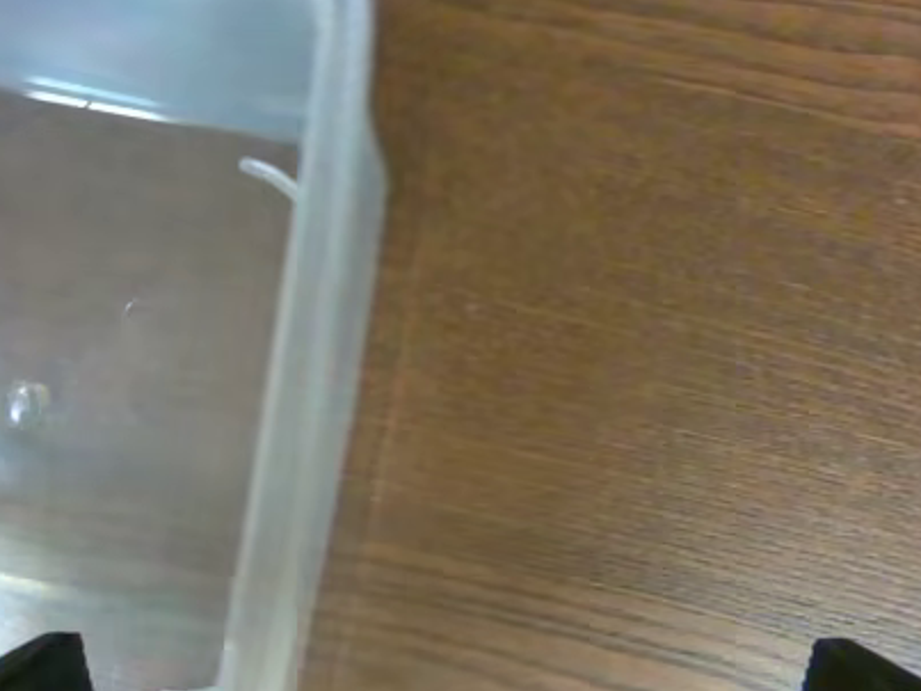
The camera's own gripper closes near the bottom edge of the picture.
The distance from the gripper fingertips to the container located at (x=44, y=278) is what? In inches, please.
About 6.3 inches.
